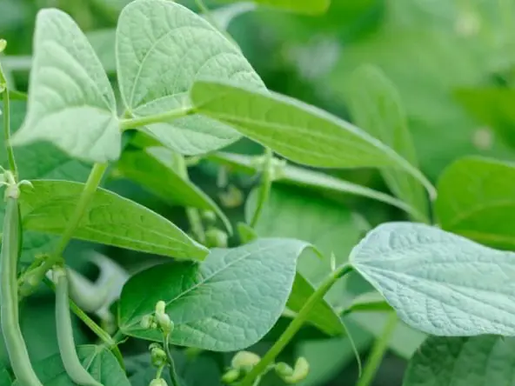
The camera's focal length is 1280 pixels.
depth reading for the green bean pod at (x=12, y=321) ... 47.5 cm.
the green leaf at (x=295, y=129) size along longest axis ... 9.6 cm.
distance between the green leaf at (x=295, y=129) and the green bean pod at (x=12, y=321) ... 12.7 cm.
